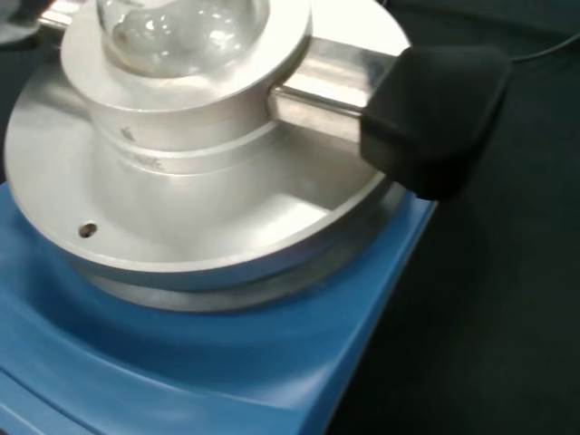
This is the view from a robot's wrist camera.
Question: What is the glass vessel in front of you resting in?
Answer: a round silver metal holder

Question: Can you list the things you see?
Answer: glass flask, silver metal holder with black-ended handles, blue base, dark surface, thin cable

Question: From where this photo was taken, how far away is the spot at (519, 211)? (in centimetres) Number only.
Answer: 25.5

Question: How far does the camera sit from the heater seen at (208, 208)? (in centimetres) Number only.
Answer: 16.4

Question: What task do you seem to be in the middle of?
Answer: handling a flask on a lab hotplate

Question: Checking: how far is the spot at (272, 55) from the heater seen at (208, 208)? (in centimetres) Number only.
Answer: 4.8

